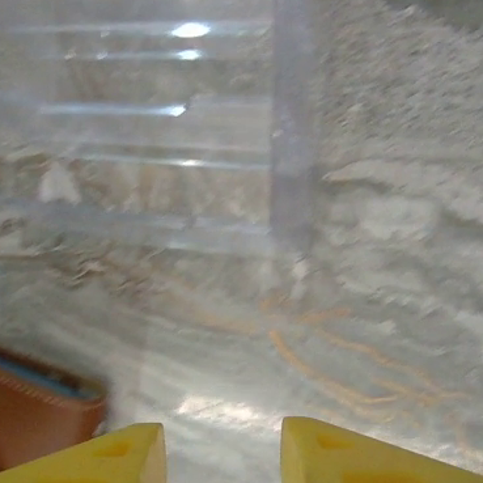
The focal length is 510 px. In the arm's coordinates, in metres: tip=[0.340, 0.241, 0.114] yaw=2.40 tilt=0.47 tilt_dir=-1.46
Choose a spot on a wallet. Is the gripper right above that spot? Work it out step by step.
Wallet: pixel (20, 407)
Spot straight below the gripper: (319, 313)
Gap right in the image ≈ -0.120 m
Gap up in the image ≈ -0.044 m
Image right, in the arm's axes = (cos(yaw), sin(yaw)) = (cos(2.40), sin(2.40)) = (-0.737, 0.675)
Image up, in the arm's axes = (-sin(yaw), cos(yaw)) = (-0.675, -0.737)
Move = gap right * image right + gap up * image up = -0.120 * (-0.737, 0.675) + (-0.044) * (-0.675, -0.737) = (0.118, -0.049) m
New position = tip + move = (0.340, 0.241) + (0.118, -0.049) = (0.458, 0.192) m
Length of the move = sqrt(0.118^2 + (-0.049)^2) = 0.128 m
Lined up (within 0.02 m)? 0.128 >= 0.02, so no
